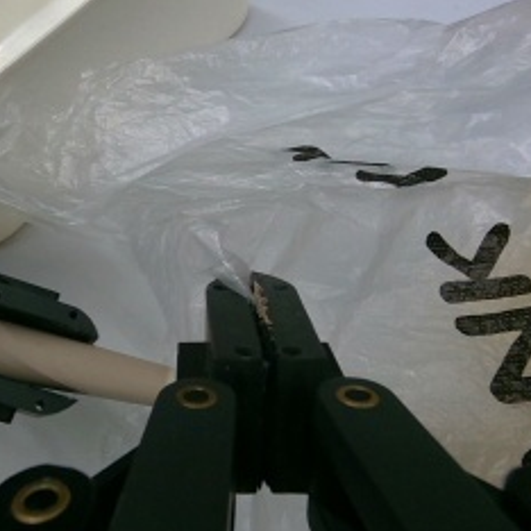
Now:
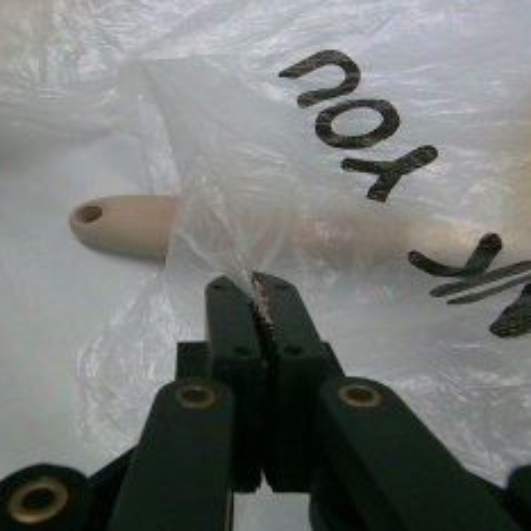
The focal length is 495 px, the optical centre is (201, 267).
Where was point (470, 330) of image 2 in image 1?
hidden
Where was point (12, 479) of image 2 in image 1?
on the gripper
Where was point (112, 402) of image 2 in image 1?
hidden
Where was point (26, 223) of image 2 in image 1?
hidden
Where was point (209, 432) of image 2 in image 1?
on the gripper
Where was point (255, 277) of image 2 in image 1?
on the gripper
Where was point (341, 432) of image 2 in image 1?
on the gripper
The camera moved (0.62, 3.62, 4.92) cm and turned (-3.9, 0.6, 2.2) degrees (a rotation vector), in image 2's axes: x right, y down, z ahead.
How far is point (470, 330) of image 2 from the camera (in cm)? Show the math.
Match in image 1: hidden, so can't triangulate
Depth ≈ 13.3 cm
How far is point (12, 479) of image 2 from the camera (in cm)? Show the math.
Match in image 1: it moves with the camera, so can't triangulate
Depth ≈ 5.8 cm
